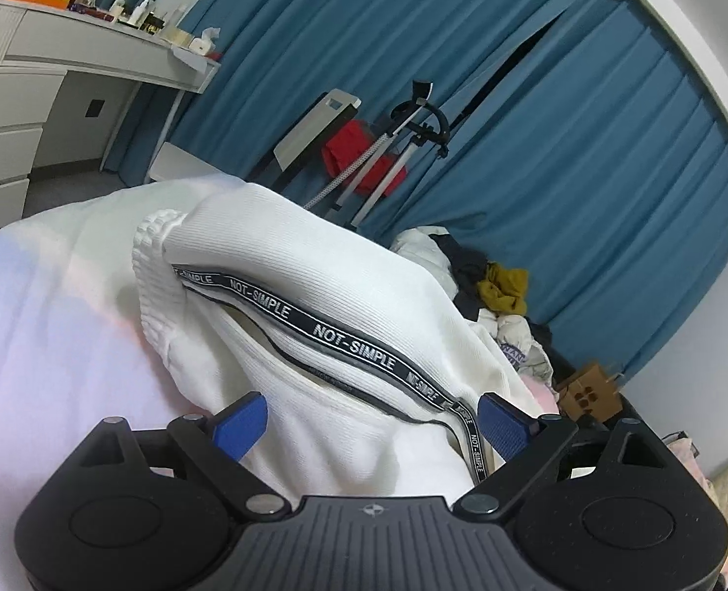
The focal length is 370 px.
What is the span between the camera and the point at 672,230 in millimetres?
1501

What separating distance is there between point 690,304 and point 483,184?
1.570 metres

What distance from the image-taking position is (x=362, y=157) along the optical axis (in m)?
1.322

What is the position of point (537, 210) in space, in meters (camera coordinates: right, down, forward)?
(0.819, -0.413, 1.586)

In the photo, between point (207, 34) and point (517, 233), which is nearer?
point (207, 34)

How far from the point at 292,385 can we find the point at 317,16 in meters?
1.744

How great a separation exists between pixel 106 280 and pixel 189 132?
5.392 feet

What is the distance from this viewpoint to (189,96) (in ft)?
4.627

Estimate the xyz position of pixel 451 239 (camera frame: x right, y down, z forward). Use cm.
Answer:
(38.3, -24.6, 158.5)

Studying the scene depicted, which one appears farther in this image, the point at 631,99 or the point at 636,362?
the point at 636,362

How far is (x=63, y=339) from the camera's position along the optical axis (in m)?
0.155

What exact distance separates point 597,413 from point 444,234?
1.248 metres

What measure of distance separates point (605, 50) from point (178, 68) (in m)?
1.924

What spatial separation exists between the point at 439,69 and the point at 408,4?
35.6cm

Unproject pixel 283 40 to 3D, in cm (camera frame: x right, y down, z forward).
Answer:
(-36.8, -115.7, 135.1)

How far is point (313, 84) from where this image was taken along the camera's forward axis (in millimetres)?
1431

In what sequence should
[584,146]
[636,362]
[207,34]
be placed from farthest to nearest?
[636,362], [584,146], [207,34]

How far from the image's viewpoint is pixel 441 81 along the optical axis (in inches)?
55.57

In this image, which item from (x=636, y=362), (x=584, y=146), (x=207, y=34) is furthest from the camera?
(x=636, y=362)

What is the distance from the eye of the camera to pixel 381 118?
1.480 metres

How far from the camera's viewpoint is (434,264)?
136.2cm

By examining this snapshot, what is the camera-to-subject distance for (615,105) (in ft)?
4.355

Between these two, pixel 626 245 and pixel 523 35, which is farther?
pixel 626 245
